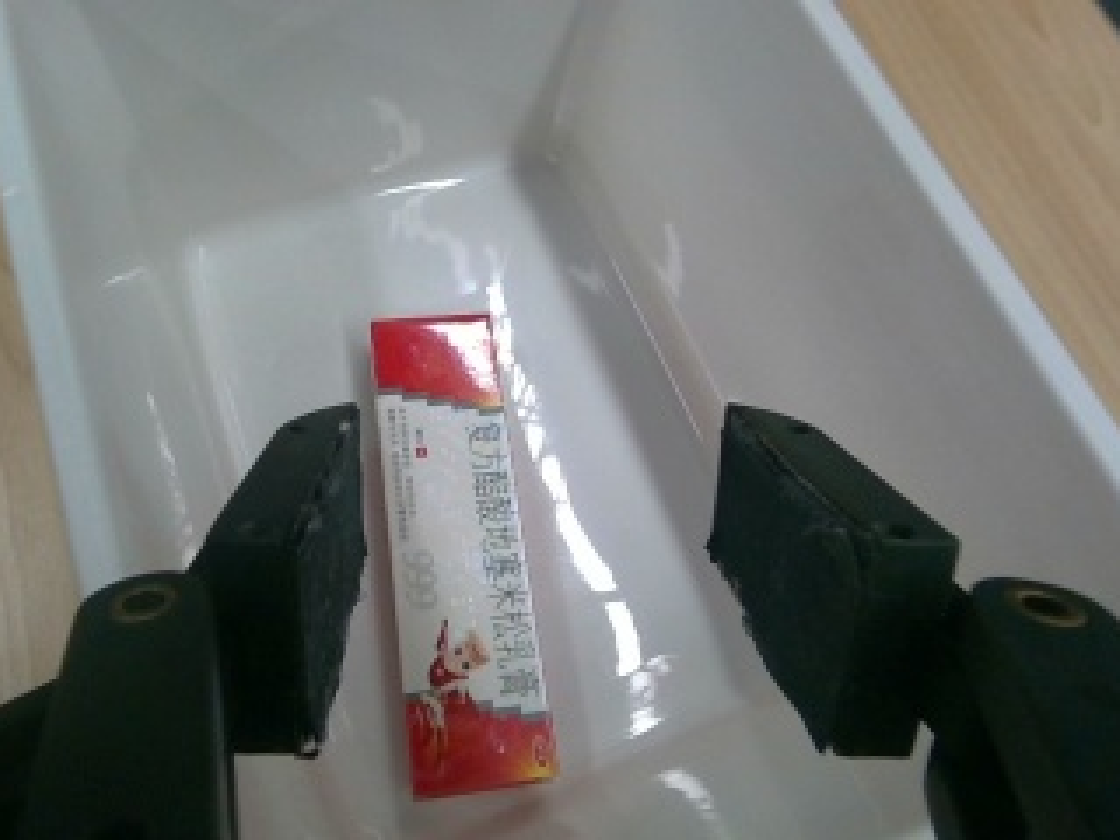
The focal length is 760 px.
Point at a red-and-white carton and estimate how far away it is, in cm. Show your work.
Location: (463, 540)
Edges: (439, 318), (486, 788)
Span in pixels = √((486 - 439)² + (788 - 318)²) = 472 px
Physical span ≈ 14.2 cm
Depth = focal length × physical span / span in pixels = 760 × 14.2 / 472 = 22.9 cm
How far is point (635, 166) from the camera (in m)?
0.267
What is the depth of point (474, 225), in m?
0.292
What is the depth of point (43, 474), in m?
0.251
